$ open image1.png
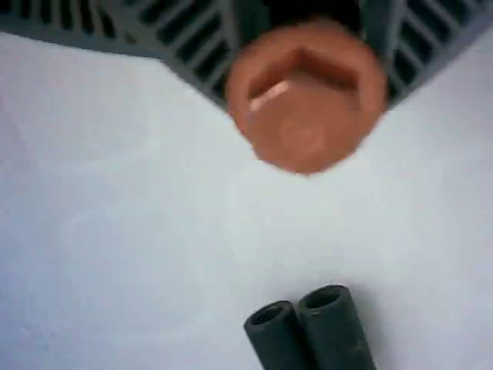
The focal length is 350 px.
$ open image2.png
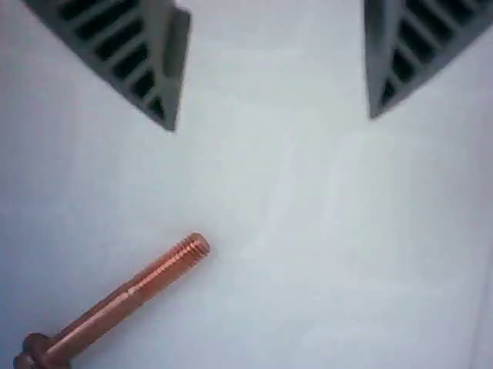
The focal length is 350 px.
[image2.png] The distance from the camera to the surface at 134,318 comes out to 0.238 m.
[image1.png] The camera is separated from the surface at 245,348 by 0.197 m.
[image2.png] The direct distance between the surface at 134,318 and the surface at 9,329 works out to 0.088 m.
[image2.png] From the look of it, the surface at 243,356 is 0.229 m from the camera.
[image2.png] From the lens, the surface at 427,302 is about 0.230 m away.
